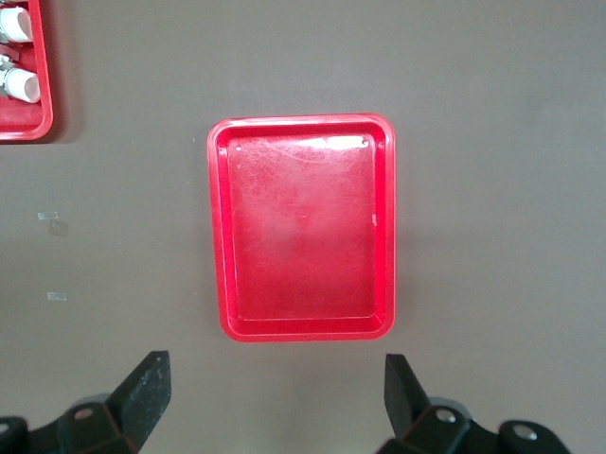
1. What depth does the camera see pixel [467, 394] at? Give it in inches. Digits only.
23.7
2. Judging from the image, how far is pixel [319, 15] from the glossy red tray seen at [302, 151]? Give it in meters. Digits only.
0.193
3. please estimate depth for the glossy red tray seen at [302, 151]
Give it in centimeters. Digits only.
54.7
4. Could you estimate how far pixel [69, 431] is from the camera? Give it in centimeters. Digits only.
9.9
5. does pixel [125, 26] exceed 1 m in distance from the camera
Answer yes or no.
no
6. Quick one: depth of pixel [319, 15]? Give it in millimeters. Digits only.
518
